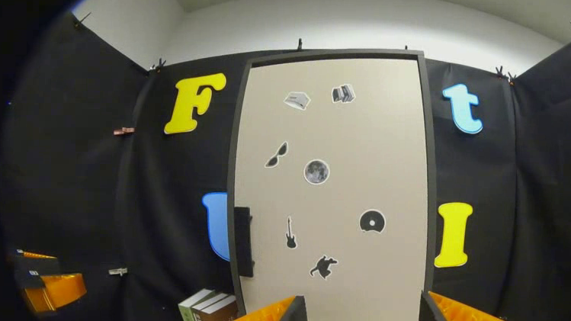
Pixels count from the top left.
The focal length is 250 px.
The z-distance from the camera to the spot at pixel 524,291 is 445 millimetres.
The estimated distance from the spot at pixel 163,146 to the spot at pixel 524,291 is 1673 millimetres.
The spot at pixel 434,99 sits 934 millimetres from the camera.
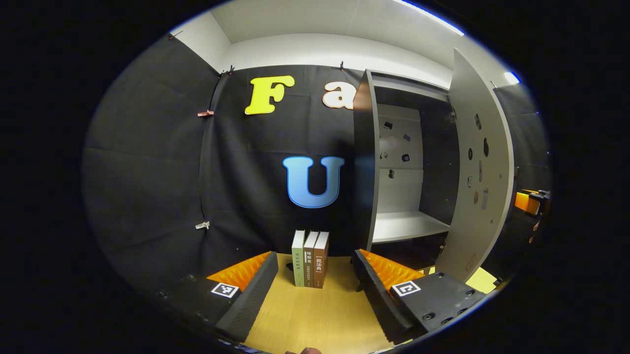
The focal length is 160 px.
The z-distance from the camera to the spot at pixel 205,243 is 694 millimetres.
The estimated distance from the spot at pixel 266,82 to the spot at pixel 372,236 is 1069 millimetres.
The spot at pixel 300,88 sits 807 millimetres from the camera.
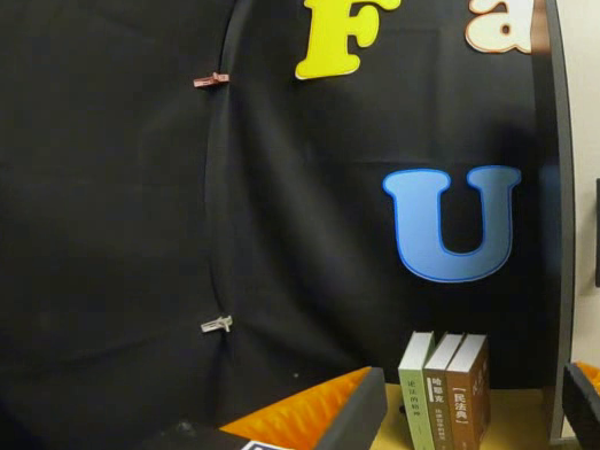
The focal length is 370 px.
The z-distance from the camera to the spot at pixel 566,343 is 362 millimetres.
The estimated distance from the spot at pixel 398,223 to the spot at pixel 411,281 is 171 millimetres.
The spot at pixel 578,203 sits 330 millimetres from the camera.
